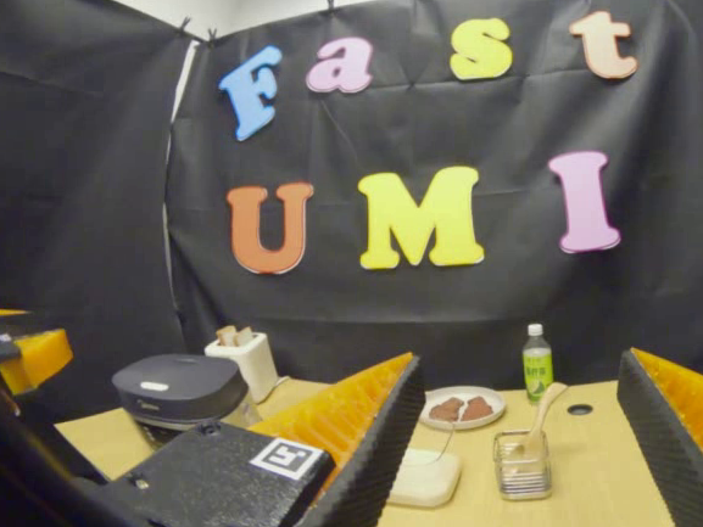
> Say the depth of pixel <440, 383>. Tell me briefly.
About 109.1 cm.
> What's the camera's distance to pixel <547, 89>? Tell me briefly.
Somewhere near 93.8 cm.
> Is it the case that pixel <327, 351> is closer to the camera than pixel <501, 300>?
no
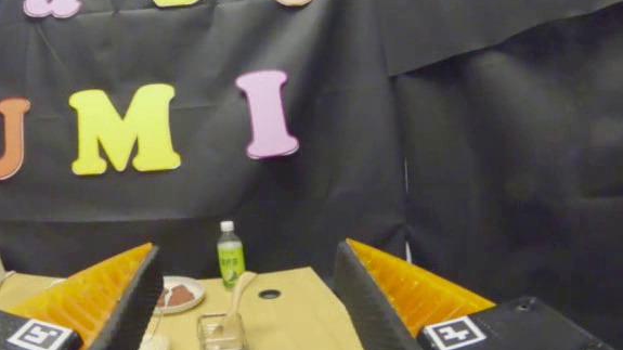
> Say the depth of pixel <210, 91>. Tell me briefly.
About 106.4 cm.
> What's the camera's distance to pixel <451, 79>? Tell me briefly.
Somewhere near 96.4 cm.
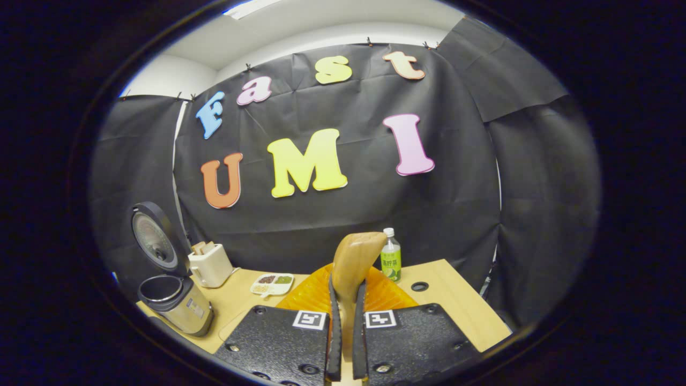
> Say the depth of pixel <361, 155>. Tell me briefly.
About 73.0 cm.
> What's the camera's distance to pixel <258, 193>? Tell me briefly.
Somewhere near 76.8 cm.
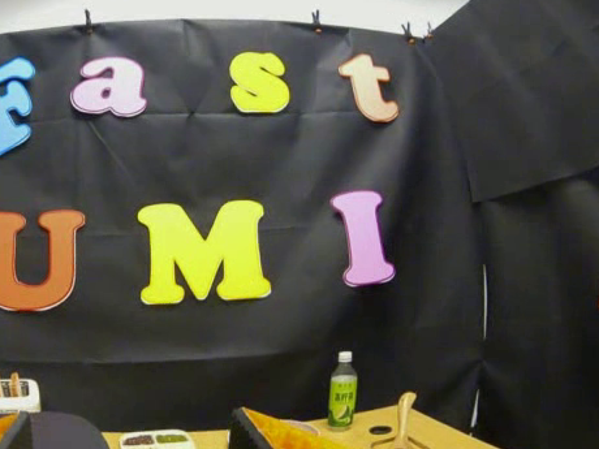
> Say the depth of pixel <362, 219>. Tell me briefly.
About 127.2 cm.
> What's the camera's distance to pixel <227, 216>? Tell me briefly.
Somewhere near 116.6 cm.
